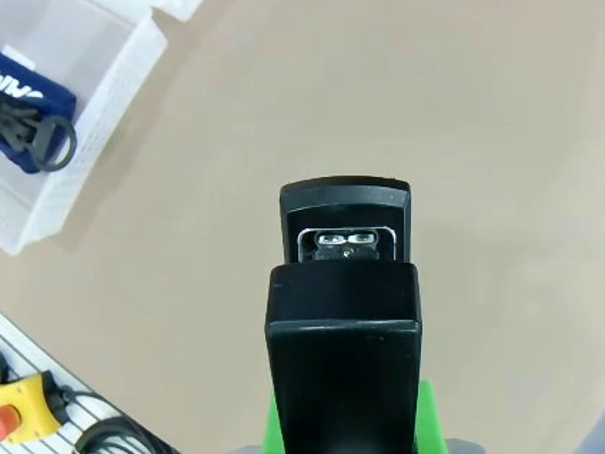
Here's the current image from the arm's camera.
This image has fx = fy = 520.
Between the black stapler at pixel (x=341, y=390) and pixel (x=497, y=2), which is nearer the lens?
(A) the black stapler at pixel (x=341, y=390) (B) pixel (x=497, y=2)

A

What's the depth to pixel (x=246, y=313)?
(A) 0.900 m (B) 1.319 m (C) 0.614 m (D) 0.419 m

D

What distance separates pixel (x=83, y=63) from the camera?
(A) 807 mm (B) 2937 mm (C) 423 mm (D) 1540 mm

C

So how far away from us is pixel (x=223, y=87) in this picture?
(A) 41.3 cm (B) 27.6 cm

A

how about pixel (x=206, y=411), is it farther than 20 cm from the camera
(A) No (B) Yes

B

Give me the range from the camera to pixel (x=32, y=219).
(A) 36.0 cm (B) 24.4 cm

A

